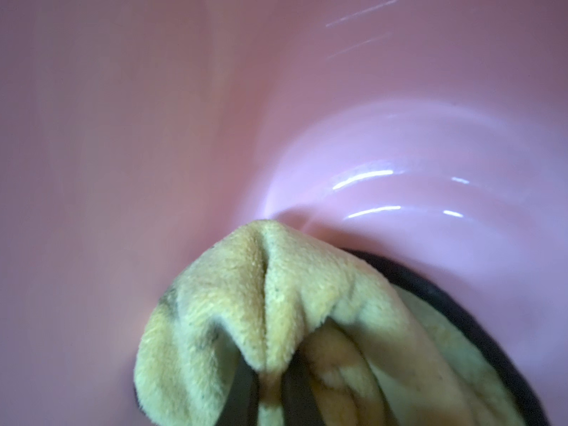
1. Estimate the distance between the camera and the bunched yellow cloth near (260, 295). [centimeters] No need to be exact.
~9 centimeters.
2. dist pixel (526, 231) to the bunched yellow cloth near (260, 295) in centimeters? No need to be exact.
~10 centimeters.
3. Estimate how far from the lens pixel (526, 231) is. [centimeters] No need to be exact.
~10 centimeters.
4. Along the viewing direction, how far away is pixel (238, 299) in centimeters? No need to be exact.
~8 centimeters.
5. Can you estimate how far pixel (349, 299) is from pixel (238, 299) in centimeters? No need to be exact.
~5 centimeters.
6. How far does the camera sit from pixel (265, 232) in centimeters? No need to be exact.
~11 centimeters.
